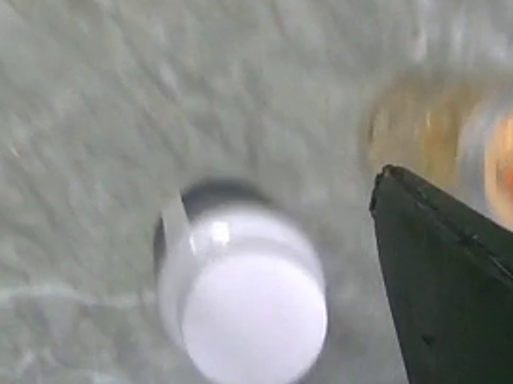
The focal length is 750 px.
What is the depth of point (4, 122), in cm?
27.3
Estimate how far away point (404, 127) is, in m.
0.255
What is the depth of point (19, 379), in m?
0.277
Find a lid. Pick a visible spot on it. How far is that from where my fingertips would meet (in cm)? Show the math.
Where the fingertips would meet: pixel (168, 185), depth ≈ 14.9 cm
Lid: pixel (254, 314), depth ≈ 19.2 cm
Ahead = object depth - fingertip depth = 19.2 - 14.9 = 4.3 cm
Right of the fingertips ≈ 2.1 cm
Down from the fingertips ≈ 3.9 cm
Total distance = √(ahead² + right² + down²) = √(4.3² + 2.1² + 3.9²) = 6.2 cm
